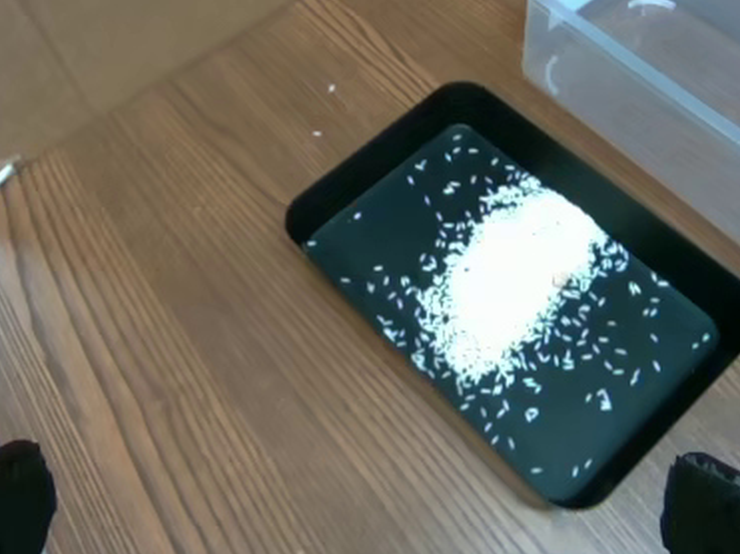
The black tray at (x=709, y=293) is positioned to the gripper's right.
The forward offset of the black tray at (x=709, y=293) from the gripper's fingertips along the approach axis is 292 mm.
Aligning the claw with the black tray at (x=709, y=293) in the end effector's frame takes 227 mm right and 138 mm down.
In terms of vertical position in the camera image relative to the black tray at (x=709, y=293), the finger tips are further down.
